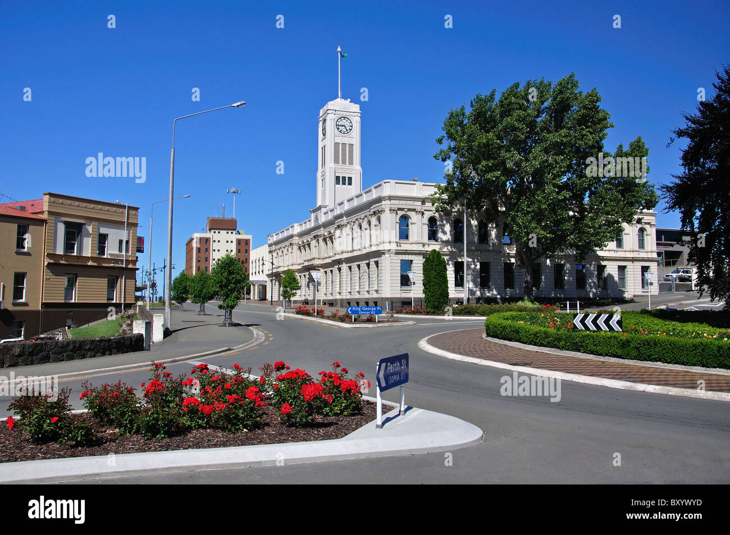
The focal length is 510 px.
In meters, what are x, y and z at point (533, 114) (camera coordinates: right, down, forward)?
(14.49, -13.16, 43.56)

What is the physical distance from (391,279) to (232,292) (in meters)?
24.8

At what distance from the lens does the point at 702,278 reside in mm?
20656

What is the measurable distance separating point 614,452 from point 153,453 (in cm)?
614

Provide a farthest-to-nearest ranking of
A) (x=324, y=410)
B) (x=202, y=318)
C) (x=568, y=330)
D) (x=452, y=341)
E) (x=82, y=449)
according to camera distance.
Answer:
(x=202, y=318) > (x=452, y=341) > (x=568, y=330) > (x=324, y=410) > (x=82, y=449)

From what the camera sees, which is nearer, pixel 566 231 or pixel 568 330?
pixel 568 330

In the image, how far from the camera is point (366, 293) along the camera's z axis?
57.1 metres

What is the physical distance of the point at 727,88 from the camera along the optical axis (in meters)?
19.7

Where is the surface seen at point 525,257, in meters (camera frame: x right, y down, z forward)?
(15.47, -0.98, 48.97)

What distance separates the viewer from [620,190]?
47.1 metres

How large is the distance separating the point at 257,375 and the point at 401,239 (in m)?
41.4

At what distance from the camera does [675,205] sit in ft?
68.4

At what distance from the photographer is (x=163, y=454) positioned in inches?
254

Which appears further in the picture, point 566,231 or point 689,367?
point 566,231

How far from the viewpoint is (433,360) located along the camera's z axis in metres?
17.1

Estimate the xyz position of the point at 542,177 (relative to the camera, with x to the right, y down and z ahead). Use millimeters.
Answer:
(15135, -7723, 43344)

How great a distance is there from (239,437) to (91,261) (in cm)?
3014

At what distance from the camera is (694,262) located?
70.3ft

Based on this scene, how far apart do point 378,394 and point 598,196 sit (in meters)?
42.1

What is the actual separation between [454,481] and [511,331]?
50.8 ft

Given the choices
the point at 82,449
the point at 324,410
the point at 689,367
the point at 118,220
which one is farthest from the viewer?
the point at 118,220

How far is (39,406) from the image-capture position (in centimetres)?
696
